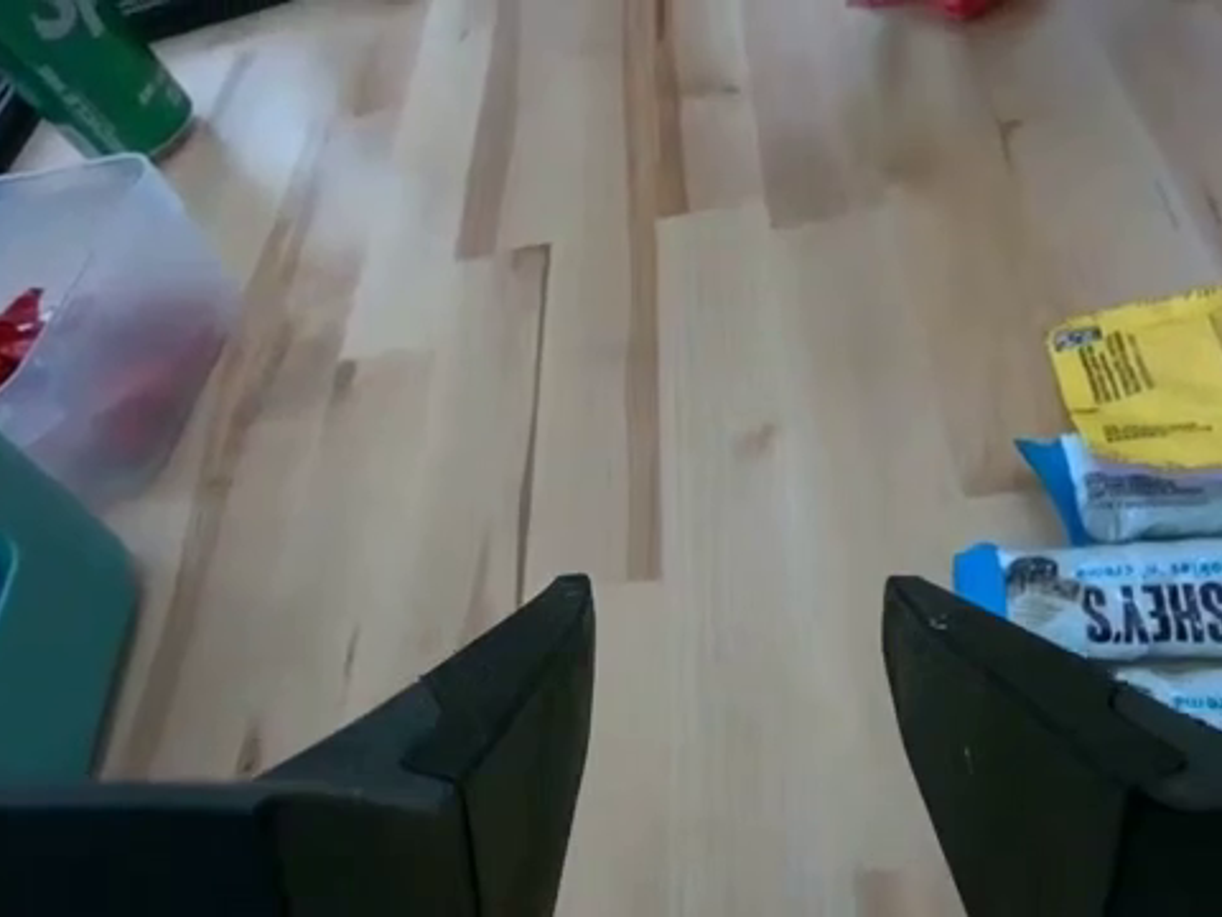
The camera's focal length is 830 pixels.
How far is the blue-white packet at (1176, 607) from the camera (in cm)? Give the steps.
Real span ≈ 2.9 cm
Opposite edges: (1175, 541), (1178, 661)
Span in pixels = √((1178 − 1175)² + (661 − 541)²) = 120 px
Depth = focal length × real span ÷ span in pixels = 830 × 2.9 ÷ 120 = 20.1 cm
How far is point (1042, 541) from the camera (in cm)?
21.9
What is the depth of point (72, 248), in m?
0.37
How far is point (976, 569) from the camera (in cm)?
21.3
